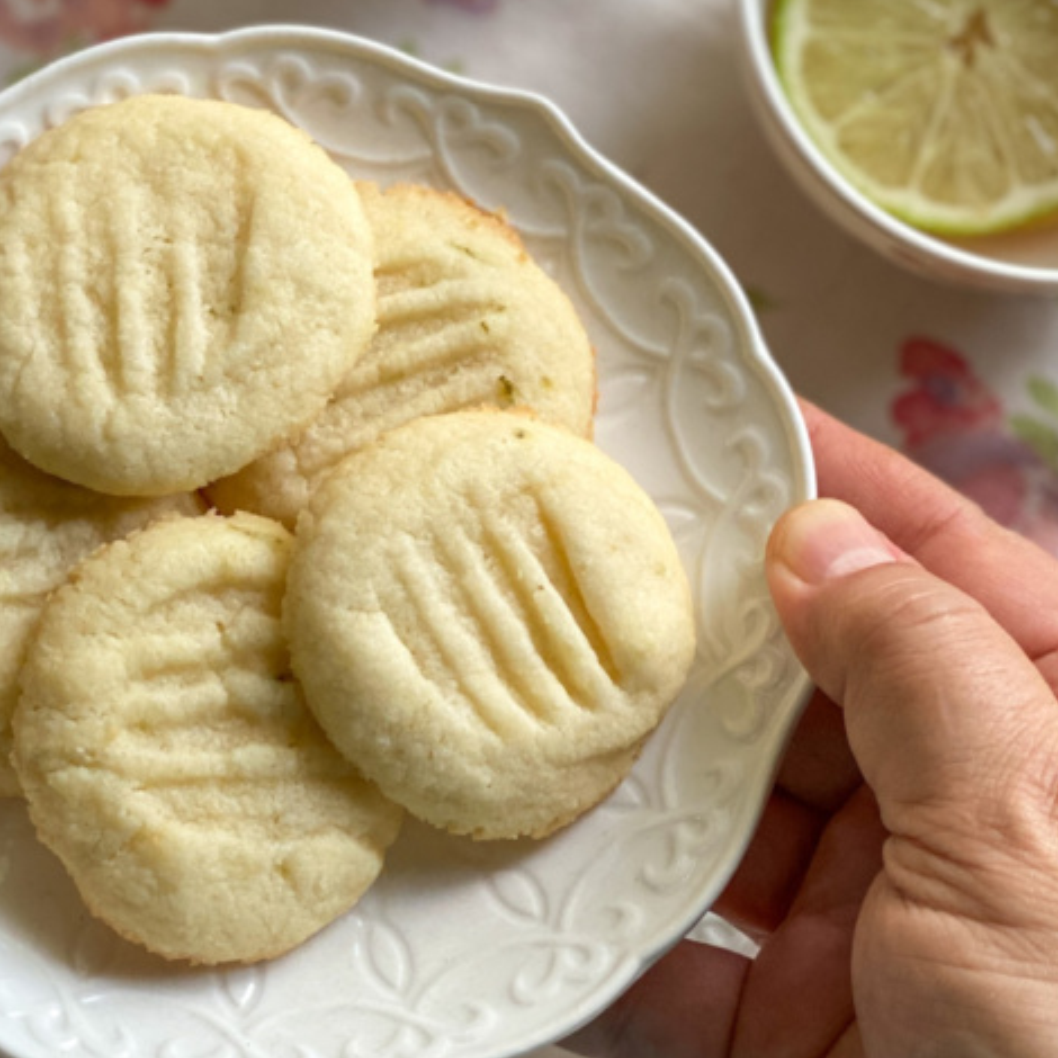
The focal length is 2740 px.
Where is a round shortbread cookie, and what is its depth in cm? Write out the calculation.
Position in the image: (192, 750)
Opposite edges: (122, 543), (259, 957)
Span in pixels = √((259 - 122)² + (957 - 543)²) = 436 px
Physical span ≈ 5.7 cm
Distance = focal length × physical span / span in pixels = 2740 × 5.7 / 436 = 35.8 cm
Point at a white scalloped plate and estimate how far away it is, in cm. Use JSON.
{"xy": [437, 894], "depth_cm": 36.4}
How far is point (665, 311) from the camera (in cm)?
37.9
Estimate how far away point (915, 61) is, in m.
0.437
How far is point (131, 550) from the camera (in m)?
0.360
